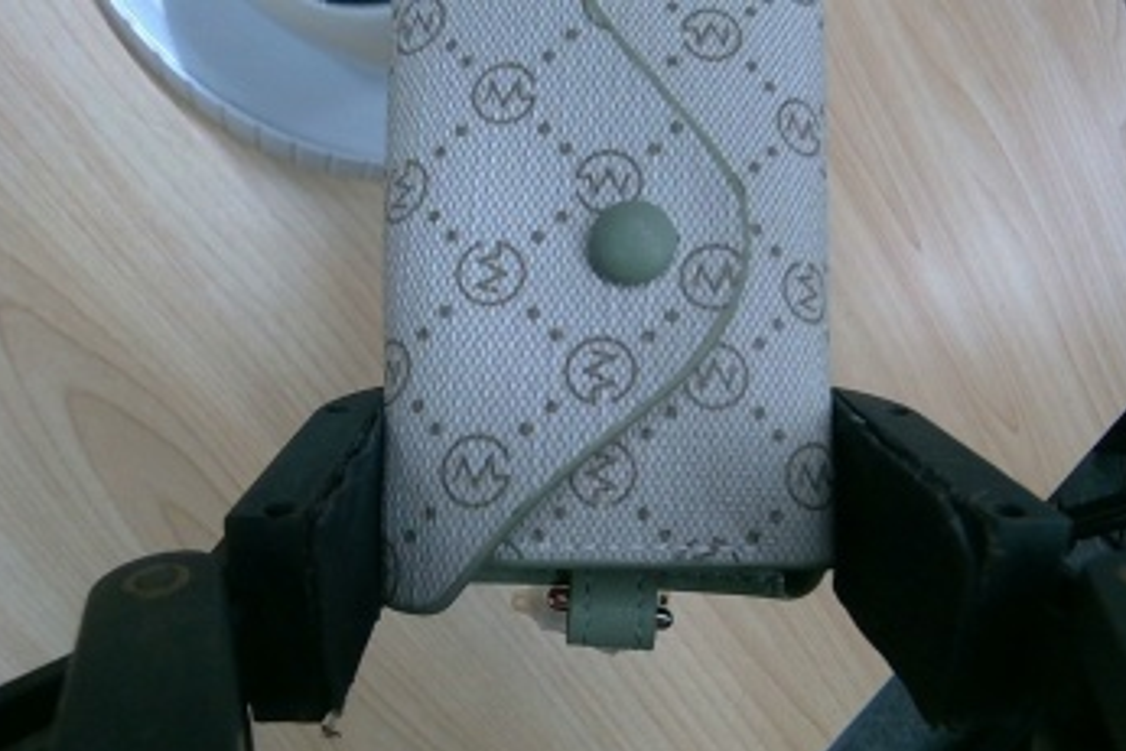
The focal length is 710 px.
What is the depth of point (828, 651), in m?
0.28
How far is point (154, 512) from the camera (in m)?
0.20
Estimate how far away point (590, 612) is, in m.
0.09
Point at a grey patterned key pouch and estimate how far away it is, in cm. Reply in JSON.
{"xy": [610, 469], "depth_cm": 8.3}
